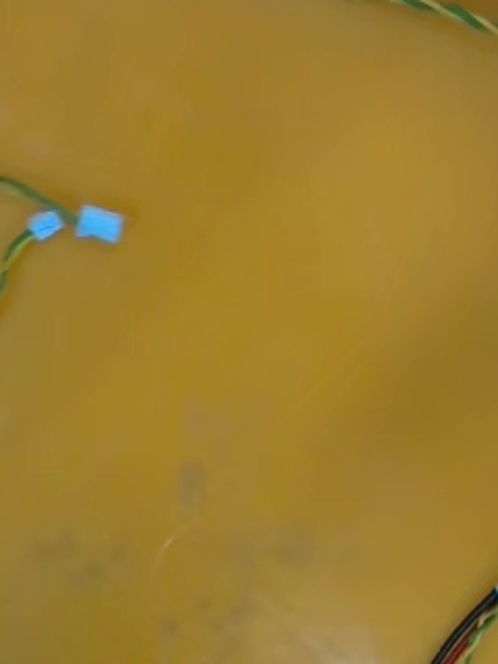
Operator: What's the depth to pixel 391,619?
(A) 7in
(B) 4in
Robot: A
Operator: What's the depth to pixel 384,191?
(A) 7in
(B) 53in
(C) 13in
(D) 26in
Robot: A
Operator: What's the depth to pixel 19,274?
(A) 24in
(B) 12in
(C) 45in
(D) 7in
Robot: D
Operator: What's the depth to pixel 467,364?
(A) 10in
(B) 7in
Robot: B
Operator: What's the depth to pixel 237,660?
(A) 8in
(B) 5in
Robot: A
Operator: What's the depth to pixel 50,364?
(A) 4in
(B) 7in
Robot: B
